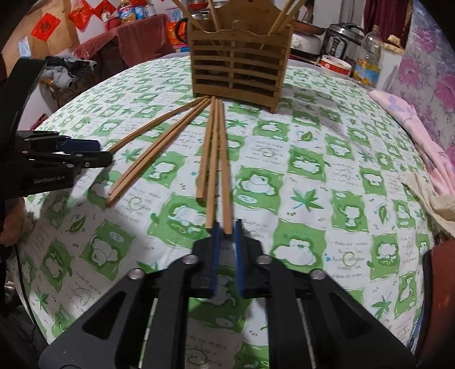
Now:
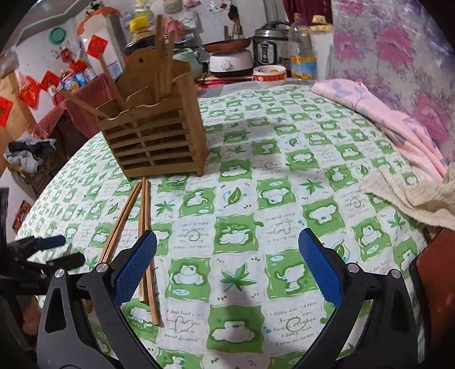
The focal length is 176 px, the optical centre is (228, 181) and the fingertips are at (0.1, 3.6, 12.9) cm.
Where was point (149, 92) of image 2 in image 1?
[249, 28]
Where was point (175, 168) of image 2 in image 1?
[251, 98]
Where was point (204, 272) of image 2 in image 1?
[277, 185]
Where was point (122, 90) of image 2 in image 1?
[220, 17]
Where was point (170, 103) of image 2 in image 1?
[277, 39]
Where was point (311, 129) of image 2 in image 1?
[366, 121]
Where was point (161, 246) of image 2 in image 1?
[231, 152]
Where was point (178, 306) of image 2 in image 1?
[241, 212]
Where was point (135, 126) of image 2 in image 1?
[232, 46]
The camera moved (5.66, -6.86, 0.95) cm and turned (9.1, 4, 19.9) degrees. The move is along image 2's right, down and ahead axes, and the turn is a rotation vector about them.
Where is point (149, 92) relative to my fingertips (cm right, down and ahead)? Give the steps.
In image 1: (249, 28)
Lens distortion: too large to triangulate
Depth by eye ≈ 21.7 cm
Right of the camera ≈ -11.7 cm
Down from the camera ≈ -13.2 cm
From the fingertips = (right, down, depth) - fingertips = (-11.7, -13.2, 21.7) - (0.1, 3.6, 12.9) = (-11.8, -16.8, 8.8) cm
Between the fingers? no
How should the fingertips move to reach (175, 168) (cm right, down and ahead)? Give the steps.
In image 1: (251, 98)
Lens distortion: small
Without the rotation = (251, 98) rotated by (-9.1, -4, -19.9) degrees = (215, 129)
Parallax in x = 215 - 175 = 40 px
Pixels from centre = 215 - 228 = -13 px
Depth = (focal length · move right - pixels from centre · move ahead) / parallax = (176 · 5.66 - (-13) · 0.95) / 40 = (996.16 - (-12.35)) / 40 = 1008.51 / 40 = 25.2 cm
Right of the camera ≈ -7.8 cm
Down from the camera ≈ -1.9 cm
From the fingertips = (right, down, depth) - fingertips = (-7.8, -1.9, 25.2) - (0.1, 3.6, 12.9) = (-7.9, -5.5, 12.3) cm
Between the fingers? no
